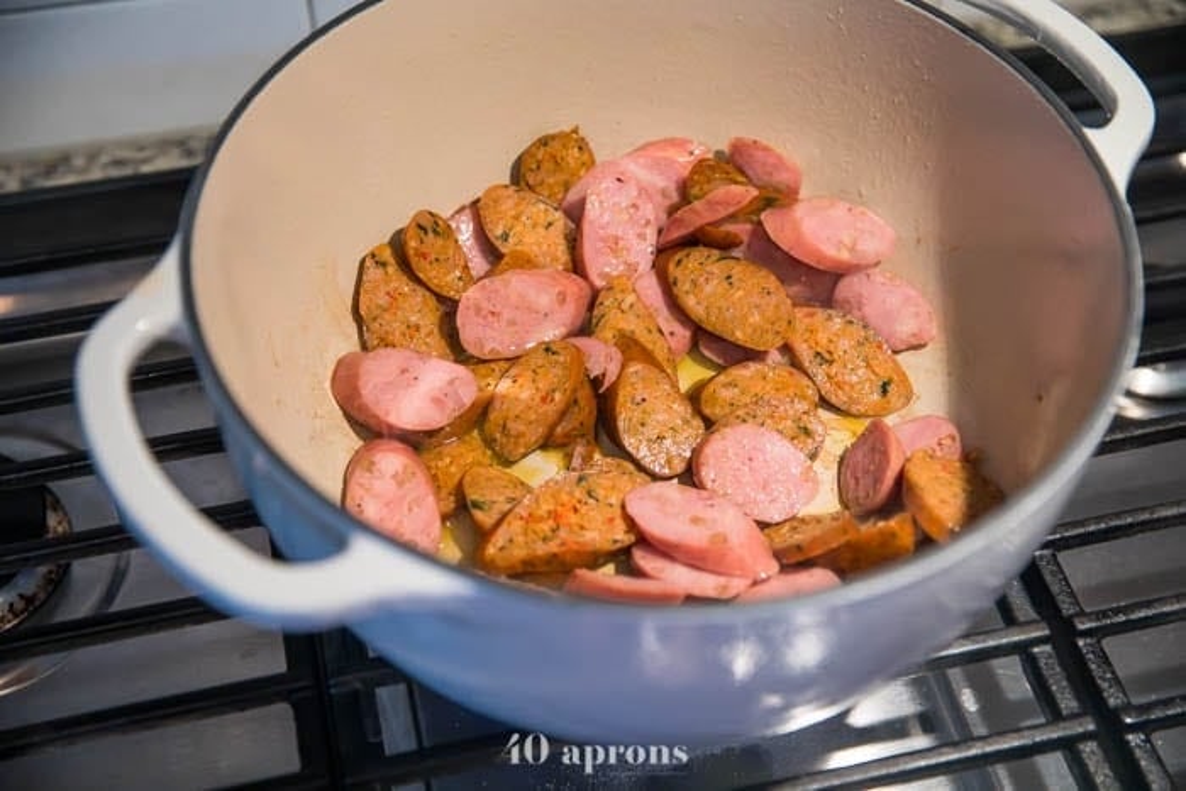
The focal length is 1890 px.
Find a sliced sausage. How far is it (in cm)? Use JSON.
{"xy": [563, 524], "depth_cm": 55.4}
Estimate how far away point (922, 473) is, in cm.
57.9
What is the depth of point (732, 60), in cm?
65.2
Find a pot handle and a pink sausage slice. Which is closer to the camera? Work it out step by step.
Pot handle: at (200, 534), depth: about 44.3 cm
Pink sausage slice: at (700, 529), depth: about 54.4 cm
Depths: 44.3 < 54.4
Closer: pot handle
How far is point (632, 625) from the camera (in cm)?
43.0
